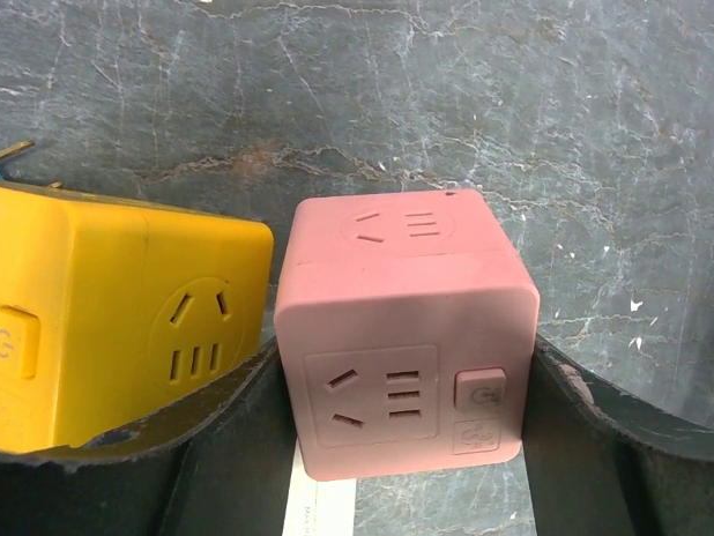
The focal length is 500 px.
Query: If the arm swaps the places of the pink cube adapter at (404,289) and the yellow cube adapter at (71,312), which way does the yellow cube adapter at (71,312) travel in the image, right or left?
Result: Right.
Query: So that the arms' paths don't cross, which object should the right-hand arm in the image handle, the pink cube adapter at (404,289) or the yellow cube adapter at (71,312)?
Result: The pink cube adapter.
